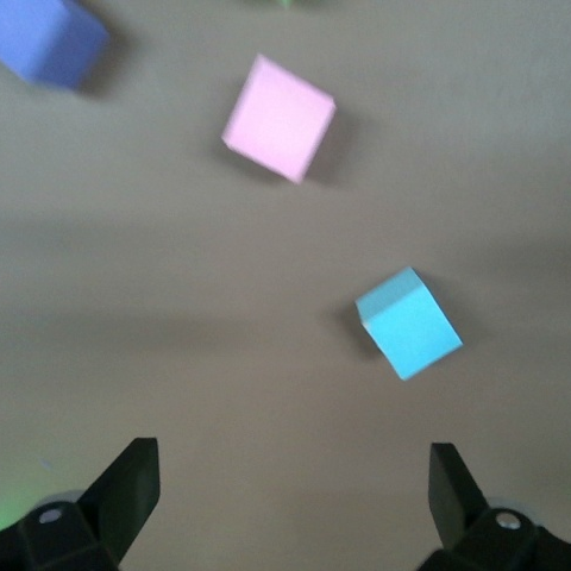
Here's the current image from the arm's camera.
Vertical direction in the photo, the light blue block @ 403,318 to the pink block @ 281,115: up.
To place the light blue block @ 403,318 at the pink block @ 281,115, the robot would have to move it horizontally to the left in the image.
